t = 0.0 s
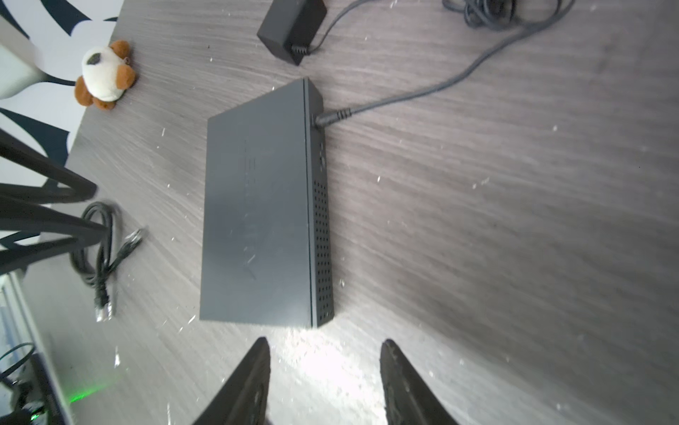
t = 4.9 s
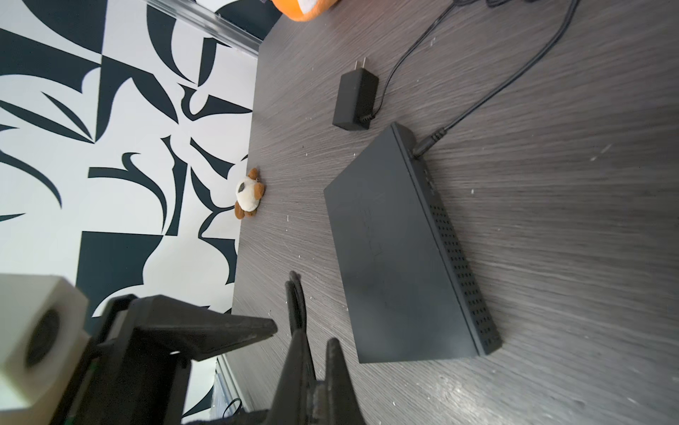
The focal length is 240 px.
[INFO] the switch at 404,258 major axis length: 0.16 meters.
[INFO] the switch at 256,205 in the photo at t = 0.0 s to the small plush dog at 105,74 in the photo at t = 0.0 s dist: 0.33 meters.
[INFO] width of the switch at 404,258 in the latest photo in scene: 0.10 meters.
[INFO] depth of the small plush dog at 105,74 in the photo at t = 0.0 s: 0.32 meters.
